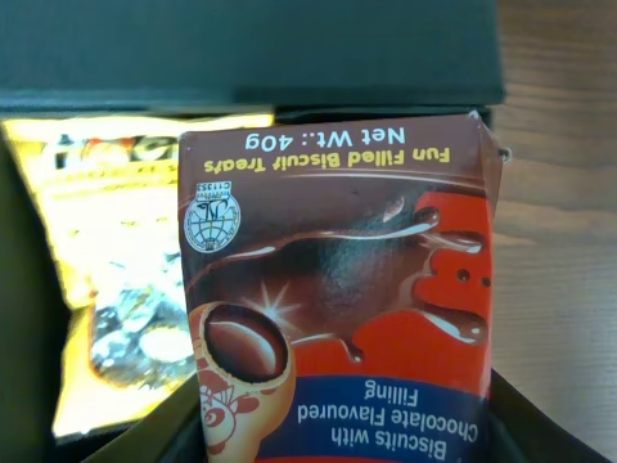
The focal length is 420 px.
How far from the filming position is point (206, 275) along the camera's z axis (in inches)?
3.04

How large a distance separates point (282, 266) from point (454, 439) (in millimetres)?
41

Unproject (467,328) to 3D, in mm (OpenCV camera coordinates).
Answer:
(27, 16, 69)

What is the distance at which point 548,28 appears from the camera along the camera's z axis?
0.683 ft

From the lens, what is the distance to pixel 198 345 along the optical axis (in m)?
0.077

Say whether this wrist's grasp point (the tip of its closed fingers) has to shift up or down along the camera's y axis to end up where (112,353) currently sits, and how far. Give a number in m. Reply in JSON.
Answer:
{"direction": "down", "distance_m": 0.023}

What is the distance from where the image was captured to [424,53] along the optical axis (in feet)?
0.461

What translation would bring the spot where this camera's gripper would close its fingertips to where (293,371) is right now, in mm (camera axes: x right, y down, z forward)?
(-9, -10, -21)

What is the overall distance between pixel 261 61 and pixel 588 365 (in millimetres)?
277

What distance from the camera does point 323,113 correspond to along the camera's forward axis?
143 millimetres

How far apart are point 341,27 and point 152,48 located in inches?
2.49

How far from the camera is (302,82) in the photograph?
0.139 metres

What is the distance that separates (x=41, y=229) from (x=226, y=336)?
6.16 inches

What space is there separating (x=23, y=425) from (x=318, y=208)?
0.181 meters

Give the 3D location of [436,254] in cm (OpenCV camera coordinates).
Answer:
(2.2, 0.4, 7.1)

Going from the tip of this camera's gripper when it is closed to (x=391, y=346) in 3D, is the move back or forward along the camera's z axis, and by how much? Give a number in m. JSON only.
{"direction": "back", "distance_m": 0.024}

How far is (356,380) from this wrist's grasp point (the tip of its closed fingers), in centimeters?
2.5

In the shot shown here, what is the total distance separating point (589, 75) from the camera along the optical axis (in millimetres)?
215

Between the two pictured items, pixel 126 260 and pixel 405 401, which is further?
pixel 126 260

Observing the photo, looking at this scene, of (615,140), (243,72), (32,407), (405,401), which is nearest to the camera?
(405,401)

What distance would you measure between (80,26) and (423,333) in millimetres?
144

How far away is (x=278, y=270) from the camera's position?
0.076 m

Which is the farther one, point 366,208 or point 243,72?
point 243,72

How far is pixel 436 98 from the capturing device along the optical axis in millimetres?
138

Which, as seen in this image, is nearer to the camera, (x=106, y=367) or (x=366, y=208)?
(x=366, y=208)

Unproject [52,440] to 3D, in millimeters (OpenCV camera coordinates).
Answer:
(-115, 94, 196)

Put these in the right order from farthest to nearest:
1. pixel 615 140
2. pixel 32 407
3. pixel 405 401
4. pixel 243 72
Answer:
1. pixel 615 140
2. pixel 32 407
3. pixel 243 72
4. pixel 405 401
